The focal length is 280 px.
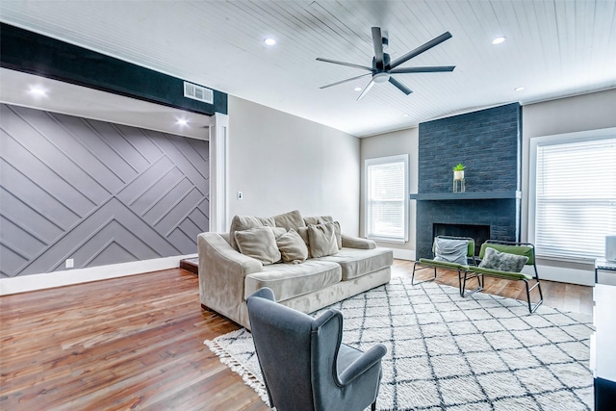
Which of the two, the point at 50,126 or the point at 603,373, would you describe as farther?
the point at 50,126

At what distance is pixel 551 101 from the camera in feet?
14.2

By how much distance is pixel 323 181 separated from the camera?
5.69 meters

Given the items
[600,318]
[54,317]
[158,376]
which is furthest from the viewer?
[54,317]

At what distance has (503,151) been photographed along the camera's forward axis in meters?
4.55

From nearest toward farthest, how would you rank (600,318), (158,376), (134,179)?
(600,318)
(158,376)
(134,179)

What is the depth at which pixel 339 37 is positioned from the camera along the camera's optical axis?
108 inches

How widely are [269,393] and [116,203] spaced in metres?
4.52

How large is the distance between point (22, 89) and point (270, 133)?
3.04 meters

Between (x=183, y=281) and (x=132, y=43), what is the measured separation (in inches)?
122

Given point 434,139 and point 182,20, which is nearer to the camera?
point 182,20

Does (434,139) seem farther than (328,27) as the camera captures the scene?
Yes

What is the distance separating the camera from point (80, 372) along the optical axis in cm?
193

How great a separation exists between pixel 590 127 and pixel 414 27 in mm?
3399

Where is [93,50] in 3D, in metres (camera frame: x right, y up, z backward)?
(-2.17, 1.57, -2.86)

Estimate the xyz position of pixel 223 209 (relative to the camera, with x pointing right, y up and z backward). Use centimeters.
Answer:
(-119, -5, -400)

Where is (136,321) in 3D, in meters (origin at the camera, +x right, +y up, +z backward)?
(-1.68, -1.13, -2.77)

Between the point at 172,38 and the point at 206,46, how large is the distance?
309 mm

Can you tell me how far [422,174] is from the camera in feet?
18.0

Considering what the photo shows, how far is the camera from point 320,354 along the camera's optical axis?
40.5 inches

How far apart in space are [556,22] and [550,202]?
111 inches

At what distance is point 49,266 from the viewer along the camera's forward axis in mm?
3982

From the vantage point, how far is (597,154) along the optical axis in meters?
3.94
